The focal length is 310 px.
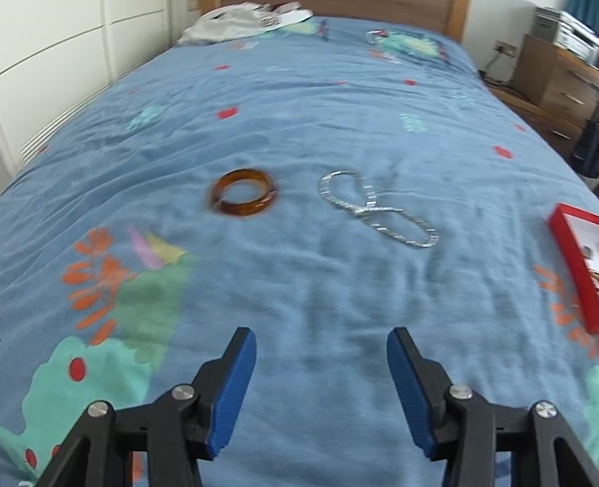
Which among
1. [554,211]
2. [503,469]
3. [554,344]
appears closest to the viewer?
[503,469]

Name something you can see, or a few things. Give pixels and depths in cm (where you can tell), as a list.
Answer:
- silver chain [378, 209]
- red box [569, 224]: 30.1 cm
- amber bangle [243, 191]

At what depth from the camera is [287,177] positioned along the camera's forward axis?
0.375 metres

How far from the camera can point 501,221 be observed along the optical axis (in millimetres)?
341

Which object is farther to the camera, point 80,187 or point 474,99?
point 474,99

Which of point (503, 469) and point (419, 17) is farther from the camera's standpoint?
point (419, 17)

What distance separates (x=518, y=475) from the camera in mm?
46

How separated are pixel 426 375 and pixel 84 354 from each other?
0.932 feet

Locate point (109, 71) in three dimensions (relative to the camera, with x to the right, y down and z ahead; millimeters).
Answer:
(-935, -833, 1089)

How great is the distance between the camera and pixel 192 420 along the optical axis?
0.068 m

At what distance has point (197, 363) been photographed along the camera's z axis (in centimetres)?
22.3

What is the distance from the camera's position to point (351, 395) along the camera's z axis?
0.689 ft

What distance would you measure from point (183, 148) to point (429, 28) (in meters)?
1.694

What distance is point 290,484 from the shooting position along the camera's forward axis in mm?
160

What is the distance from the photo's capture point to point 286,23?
1127mm

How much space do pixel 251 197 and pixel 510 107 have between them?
169.8 centimetres

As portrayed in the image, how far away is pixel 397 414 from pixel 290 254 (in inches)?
6.90

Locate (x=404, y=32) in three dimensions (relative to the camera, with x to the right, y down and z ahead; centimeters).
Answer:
(47.7, -101.6, 113.3)
